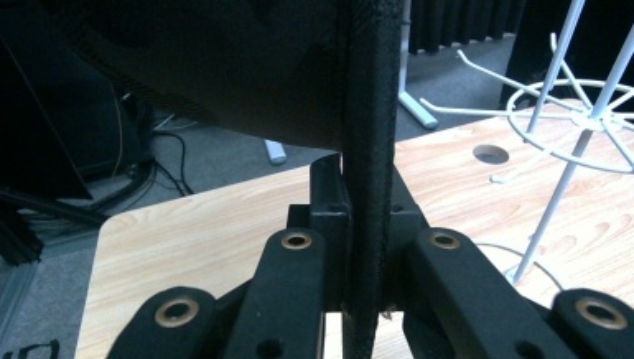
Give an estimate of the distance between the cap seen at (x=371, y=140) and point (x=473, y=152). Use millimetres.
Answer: 512 millimetres
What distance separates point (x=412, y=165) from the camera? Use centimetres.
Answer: 51.3 centimetres
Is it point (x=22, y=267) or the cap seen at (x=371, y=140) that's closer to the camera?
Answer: The cap seen at (x=371, y=140)
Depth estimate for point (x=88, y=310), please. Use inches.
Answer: 14.4 inches
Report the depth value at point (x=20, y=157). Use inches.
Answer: 47.2 inches
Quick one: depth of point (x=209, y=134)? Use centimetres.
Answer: 175.5 centimetres
